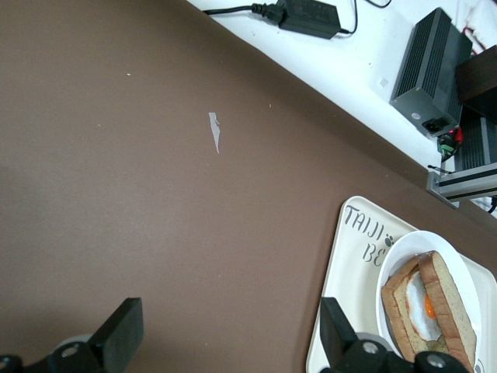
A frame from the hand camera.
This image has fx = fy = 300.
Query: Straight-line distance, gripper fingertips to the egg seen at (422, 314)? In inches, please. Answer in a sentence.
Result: From the fingertips, the distance to the egg seen at (422, 314) comes to 14.2 in.
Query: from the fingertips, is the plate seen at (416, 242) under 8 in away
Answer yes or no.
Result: No.
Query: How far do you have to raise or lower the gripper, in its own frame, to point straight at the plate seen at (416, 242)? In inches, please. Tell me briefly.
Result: Move 1.7 in down.
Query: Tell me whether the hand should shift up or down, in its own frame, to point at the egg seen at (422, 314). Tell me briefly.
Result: Go down.
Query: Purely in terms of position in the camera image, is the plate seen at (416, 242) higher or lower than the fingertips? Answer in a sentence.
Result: In the camera image, the plate seen at (416, 242) appears higher than the fingertips.
